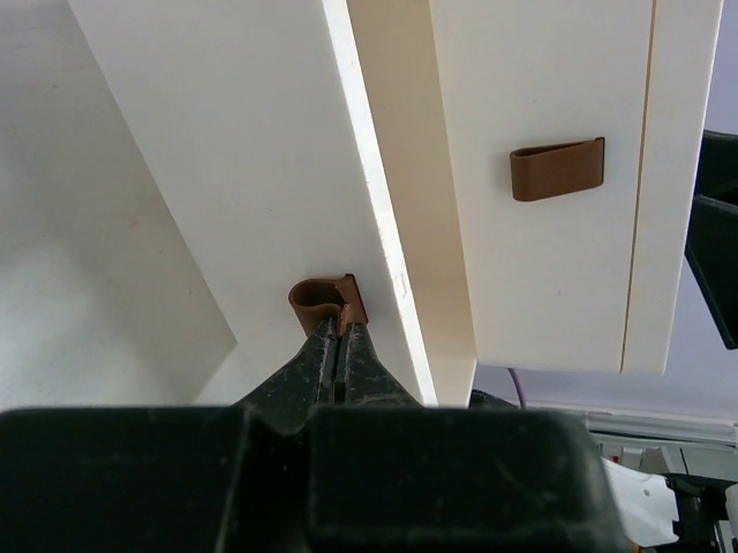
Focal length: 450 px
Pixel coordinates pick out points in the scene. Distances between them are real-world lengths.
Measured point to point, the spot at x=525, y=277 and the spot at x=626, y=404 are 57.5 cm apart.
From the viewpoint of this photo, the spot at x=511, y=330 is 25.3 cm away.
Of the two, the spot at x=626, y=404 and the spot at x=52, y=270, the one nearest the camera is the spot at x=52, y=270.
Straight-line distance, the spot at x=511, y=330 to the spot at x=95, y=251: 21.6 cm.
